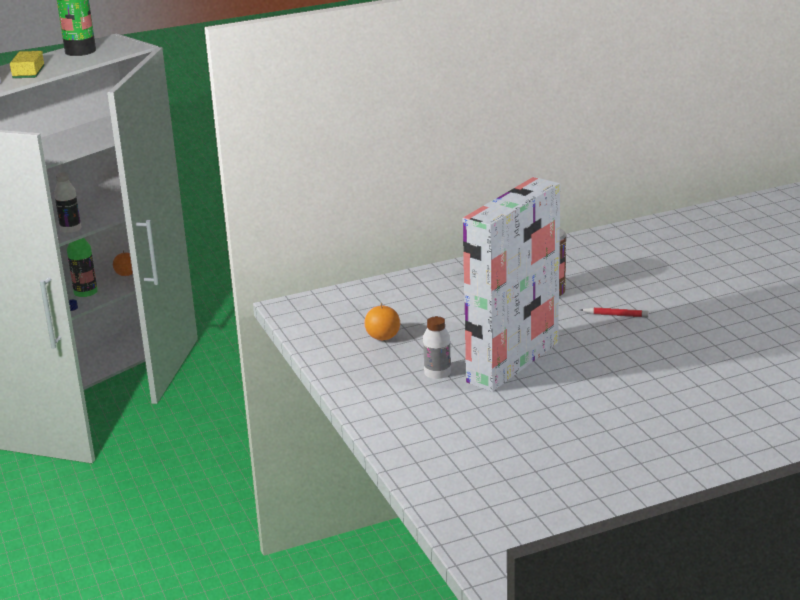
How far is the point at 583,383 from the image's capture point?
7.573 feet

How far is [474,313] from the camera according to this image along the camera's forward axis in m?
2.25

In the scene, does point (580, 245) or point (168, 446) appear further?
point (168, 446)

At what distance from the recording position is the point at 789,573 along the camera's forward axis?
1.84 meters

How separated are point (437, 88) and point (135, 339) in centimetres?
149.4

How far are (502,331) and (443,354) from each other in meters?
0.11

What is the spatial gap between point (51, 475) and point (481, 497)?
1553mm

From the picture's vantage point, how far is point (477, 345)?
2.27 m

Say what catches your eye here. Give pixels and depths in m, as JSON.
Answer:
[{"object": "bottle", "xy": [436, 349], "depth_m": 2.314}, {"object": "box", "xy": [511, 281], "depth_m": 2.251}]

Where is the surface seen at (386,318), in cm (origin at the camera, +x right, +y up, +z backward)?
(-2.3, -3.2, -243.2)

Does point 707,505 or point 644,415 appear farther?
point 644,415

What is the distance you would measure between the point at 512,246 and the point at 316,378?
1.338 feet

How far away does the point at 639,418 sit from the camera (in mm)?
2207

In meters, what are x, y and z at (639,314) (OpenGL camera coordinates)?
(0.426, -0.026, -2.496)

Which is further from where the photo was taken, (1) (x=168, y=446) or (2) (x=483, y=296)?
(1) (x=168, y=446)

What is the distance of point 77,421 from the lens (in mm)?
3260

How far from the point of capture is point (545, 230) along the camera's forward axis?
2295mm

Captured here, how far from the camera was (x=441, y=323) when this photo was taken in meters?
2.31
